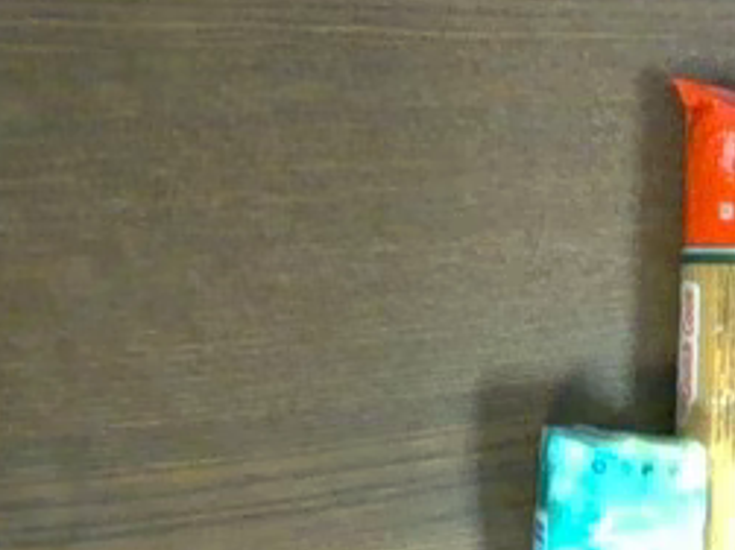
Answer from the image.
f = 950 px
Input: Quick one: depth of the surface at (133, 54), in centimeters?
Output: 32.8
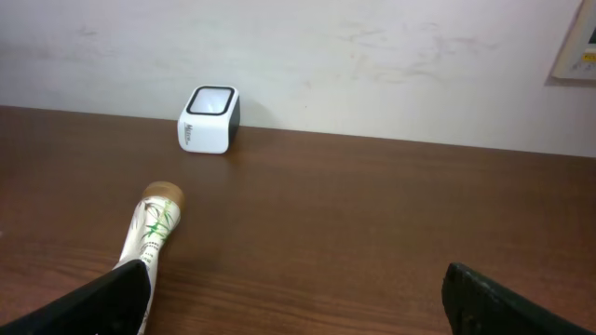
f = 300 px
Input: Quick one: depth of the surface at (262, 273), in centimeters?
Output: 30.9
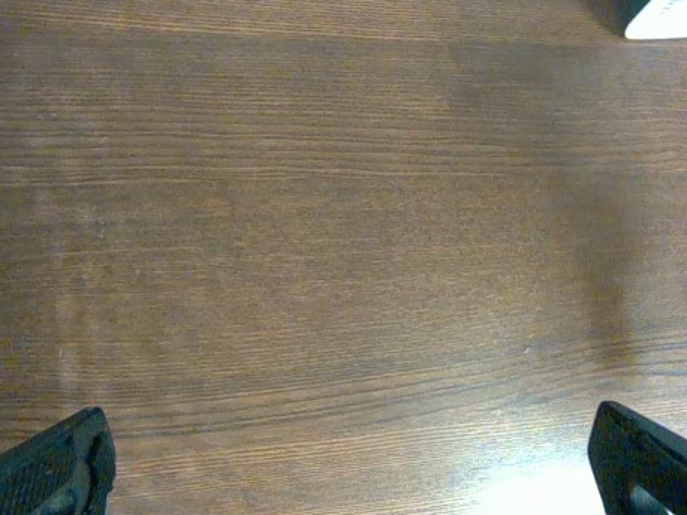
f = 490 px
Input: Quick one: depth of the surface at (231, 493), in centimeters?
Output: 31.1
